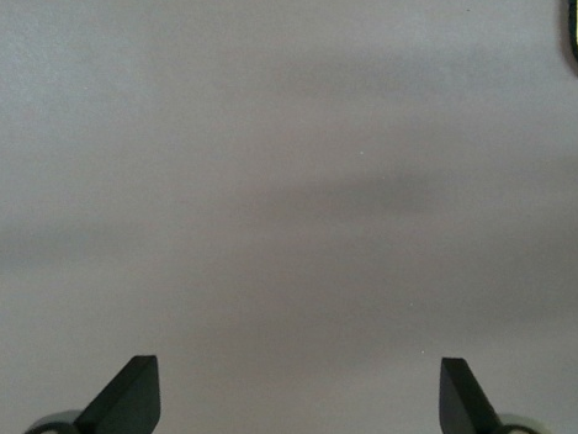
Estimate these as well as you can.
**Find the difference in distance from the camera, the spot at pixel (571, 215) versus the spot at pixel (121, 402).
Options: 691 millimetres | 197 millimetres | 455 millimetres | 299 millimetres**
299 millimetres

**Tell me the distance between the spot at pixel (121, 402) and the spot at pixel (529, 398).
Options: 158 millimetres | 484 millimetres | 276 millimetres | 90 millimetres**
484 millimetres

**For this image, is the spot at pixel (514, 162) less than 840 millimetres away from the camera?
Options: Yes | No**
Yes

